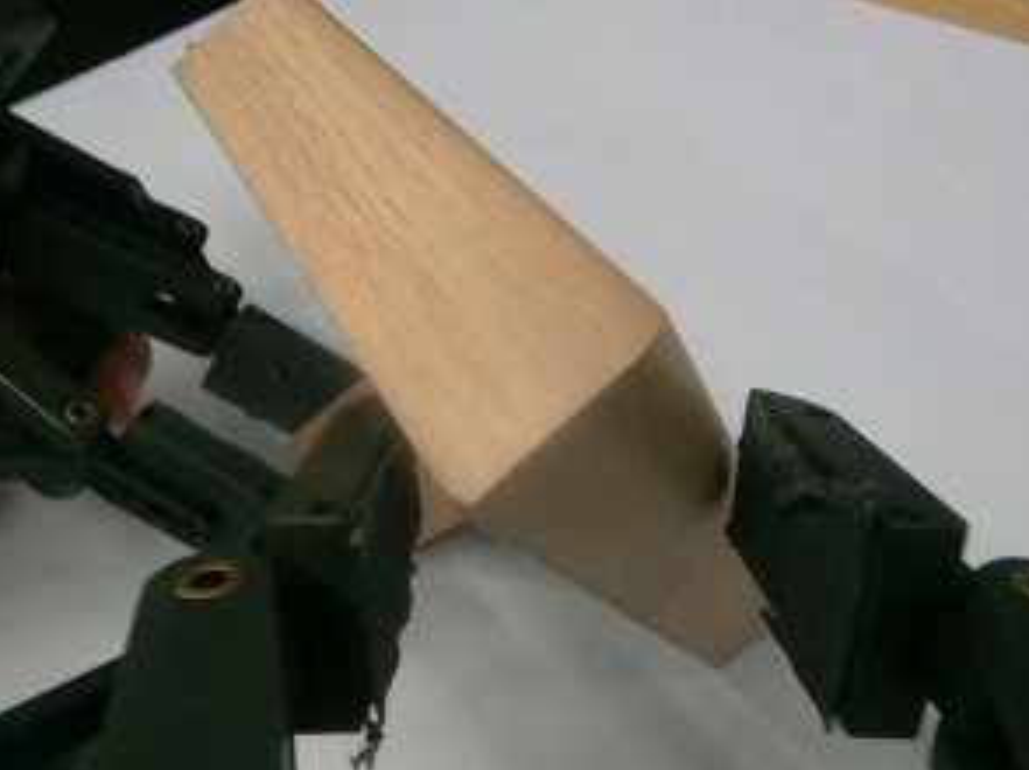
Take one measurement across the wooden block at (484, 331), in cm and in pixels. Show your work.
True size ≈ 2.7 cm
Edges: (386, 397), (601, 253)
Apparent size = sqrt((601 - 386)^2 + (397 - 253)^2) = 259 px
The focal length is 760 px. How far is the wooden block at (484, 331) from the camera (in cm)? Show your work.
Distance from the camera = focal length * true size / apparent size = 760 * 2.7 / 259 = 7.9 cm
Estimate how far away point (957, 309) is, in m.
0.224
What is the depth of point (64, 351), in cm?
18.8
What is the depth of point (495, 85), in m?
0.341
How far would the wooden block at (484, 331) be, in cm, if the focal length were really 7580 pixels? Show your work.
Distance from the camera = focal length * true size / apparent size = 7580 * 2.7 / 259 = 79.0 cm
